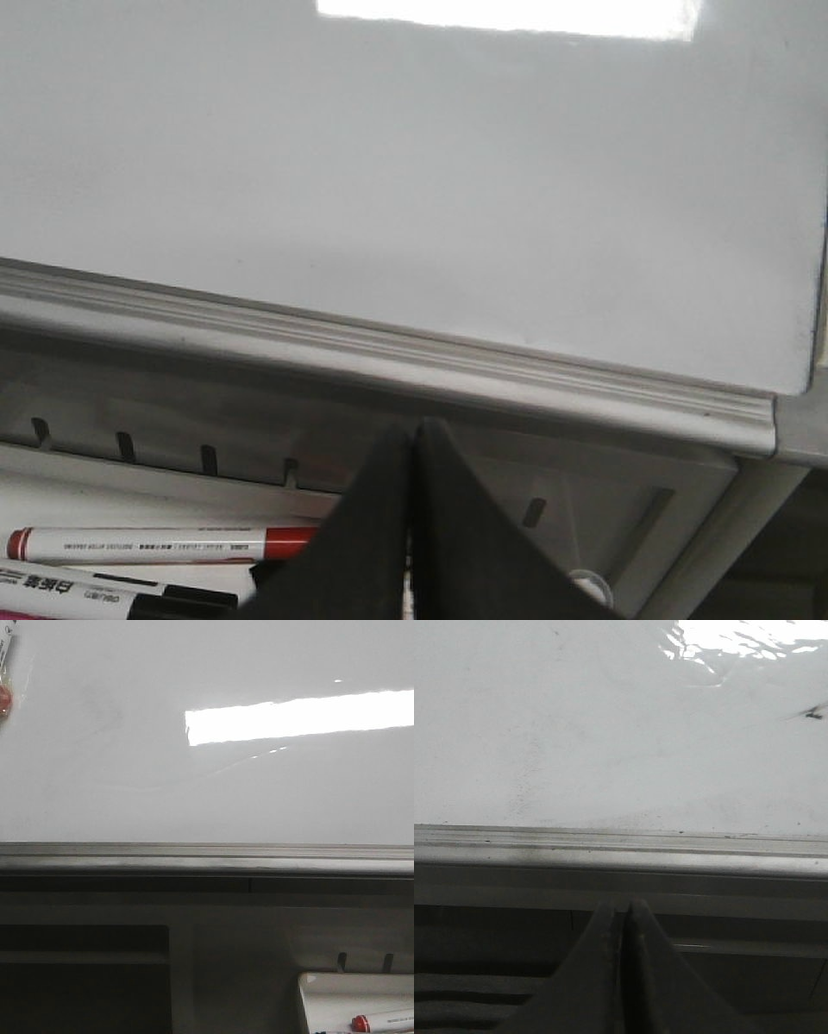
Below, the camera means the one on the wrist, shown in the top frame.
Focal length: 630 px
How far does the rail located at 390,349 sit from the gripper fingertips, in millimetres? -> 83 mm
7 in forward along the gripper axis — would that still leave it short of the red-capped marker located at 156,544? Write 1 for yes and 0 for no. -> 0
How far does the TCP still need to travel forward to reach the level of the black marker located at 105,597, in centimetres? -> 11.0 cm
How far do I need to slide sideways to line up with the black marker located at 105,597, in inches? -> 5.2 in left
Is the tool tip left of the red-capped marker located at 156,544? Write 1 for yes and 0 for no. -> 0
